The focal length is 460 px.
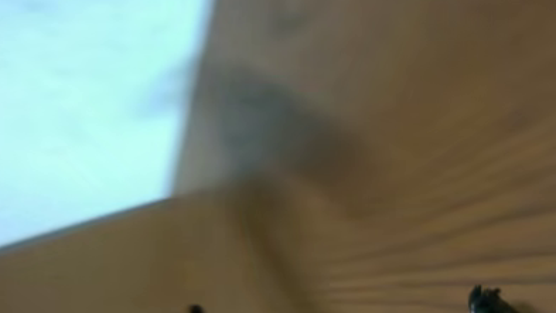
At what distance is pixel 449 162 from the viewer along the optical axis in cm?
20.9

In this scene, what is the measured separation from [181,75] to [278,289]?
28.5 cm

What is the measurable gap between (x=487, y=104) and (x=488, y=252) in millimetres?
68

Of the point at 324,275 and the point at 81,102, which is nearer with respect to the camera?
the point at 324,275

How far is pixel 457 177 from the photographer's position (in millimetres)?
206

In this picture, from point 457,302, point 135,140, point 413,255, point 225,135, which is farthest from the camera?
point 135,140

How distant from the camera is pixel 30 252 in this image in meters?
0.900

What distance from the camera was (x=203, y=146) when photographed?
1.857 ft

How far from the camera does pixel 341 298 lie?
34.0 cm

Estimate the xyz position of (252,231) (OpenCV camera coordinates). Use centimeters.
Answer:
(-2.5, 7.9, 48.3)

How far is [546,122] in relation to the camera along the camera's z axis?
0.525 ft

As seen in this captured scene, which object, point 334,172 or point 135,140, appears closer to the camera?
point 334,172

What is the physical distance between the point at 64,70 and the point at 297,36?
31.8 centimetres

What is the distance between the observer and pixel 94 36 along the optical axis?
18.98 inches

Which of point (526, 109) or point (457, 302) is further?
point (457, 302)

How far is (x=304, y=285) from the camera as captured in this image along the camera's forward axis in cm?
39.6

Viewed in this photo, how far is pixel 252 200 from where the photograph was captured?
1.510 feet

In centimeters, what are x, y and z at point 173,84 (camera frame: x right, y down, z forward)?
(-13.1, -9.2, 60.9)

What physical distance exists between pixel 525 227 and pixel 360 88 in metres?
0.118

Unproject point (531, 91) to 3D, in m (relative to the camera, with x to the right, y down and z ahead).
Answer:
(0.095, -0.024, 0.163)

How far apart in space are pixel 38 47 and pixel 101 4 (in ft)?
0.259

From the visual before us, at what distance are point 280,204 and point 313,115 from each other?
0.115 metres

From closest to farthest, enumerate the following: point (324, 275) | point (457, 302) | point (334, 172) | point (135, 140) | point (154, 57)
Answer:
point (457, 302)
point (334, 172)
point (324, 275)
point (154, 57)
point (135, 140)
